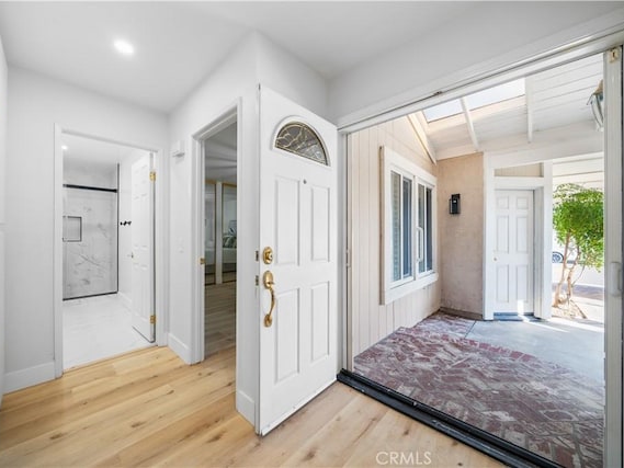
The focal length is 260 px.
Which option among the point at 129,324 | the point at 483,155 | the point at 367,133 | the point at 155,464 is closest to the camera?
the point at 155,464

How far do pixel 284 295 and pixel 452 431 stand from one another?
1.31m

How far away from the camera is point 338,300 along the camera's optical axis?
225 cm

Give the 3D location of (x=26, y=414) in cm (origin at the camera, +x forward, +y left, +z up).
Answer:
(169, 189, -120)

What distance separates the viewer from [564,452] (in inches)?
58.9

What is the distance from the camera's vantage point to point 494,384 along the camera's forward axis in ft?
7.19

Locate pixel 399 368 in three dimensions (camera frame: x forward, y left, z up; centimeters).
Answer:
(242, -81, -125)

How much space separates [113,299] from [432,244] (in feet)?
18.5

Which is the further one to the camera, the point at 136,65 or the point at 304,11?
the point at 136,65

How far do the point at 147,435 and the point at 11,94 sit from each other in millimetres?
2742

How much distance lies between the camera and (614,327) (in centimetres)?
118

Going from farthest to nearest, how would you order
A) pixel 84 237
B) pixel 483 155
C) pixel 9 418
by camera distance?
pixel 84 237, pixel 483 155, pixel 9 418

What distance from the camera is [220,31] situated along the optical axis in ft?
5.60

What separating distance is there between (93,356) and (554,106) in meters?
5.74

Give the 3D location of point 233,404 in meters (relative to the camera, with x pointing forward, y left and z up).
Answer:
(1.84, 0.56, -1.22)

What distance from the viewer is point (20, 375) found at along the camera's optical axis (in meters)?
1.98

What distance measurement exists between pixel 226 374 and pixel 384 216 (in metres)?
2.22

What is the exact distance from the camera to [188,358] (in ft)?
7.90

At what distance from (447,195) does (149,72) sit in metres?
4.33

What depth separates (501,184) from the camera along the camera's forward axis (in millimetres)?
4066

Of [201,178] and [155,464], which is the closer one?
[155,464]

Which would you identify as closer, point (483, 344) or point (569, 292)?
point (483, 344)

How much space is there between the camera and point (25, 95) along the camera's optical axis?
2066 mm
